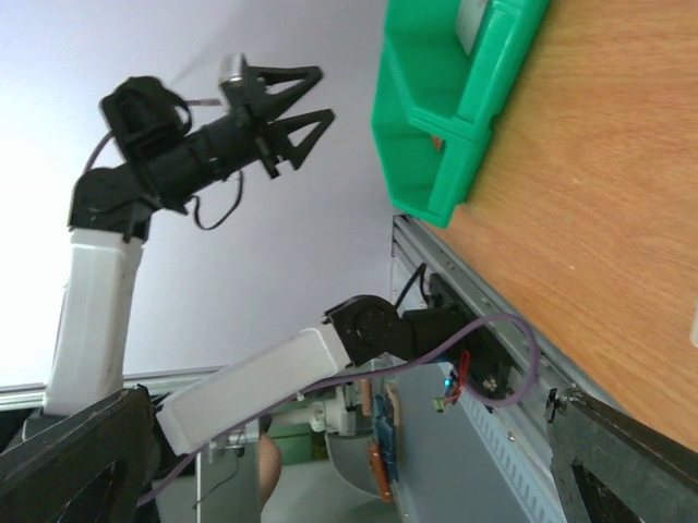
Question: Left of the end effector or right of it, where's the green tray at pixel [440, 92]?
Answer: Right

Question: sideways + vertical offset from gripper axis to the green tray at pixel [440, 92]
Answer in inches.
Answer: 3.2 inches to the right, then 1.5 inches up

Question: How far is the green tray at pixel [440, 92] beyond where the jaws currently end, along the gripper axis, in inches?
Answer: About 13.7 inches

